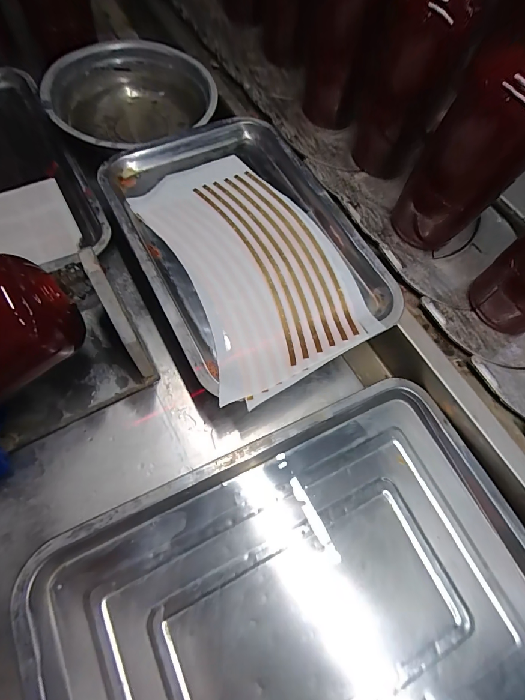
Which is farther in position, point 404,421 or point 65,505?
point 404,421

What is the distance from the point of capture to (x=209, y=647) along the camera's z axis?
9.98 inches

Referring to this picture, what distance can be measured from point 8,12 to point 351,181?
19.63 inches

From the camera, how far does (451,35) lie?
1.046 feet

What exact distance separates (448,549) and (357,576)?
3.31 inches

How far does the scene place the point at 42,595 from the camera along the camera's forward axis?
0.812 feet

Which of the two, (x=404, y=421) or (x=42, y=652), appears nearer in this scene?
(x=42, y=652)

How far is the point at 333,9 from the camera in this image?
0.41 metres

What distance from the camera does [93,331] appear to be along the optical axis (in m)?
0.33

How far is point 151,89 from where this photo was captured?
46.0cm

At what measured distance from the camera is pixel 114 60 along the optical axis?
1.409 feet

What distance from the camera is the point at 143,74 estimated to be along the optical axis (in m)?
0.46

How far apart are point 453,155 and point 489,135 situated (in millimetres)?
28

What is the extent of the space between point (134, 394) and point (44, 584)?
0.508 feet

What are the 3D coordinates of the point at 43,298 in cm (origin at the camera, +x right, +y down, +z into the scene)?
(-14.4, -3.4, 22.4)

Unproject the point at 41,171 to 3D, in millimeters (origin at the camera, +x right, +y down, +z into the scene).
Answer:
(-260, -210, 401)

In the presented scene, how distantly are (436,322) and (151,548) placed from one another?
0.34 meters

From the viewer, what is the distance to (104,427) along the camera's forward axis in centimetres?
31.0

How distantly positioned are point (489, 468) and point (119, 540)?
32.9 centimetres

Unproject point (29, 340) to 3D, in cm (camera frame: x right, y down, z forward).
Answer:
(-15.3, -0.6, 22.3)

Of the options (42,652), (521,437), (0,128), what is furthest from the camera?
(0,128)

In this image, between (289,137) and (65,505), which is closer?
(65,505)

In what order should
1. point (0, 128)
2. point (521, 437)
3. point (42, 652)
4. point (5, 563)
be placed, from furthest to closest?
point (0, 128)
point (521, 437)
point (5, 563)
point (42, 652)
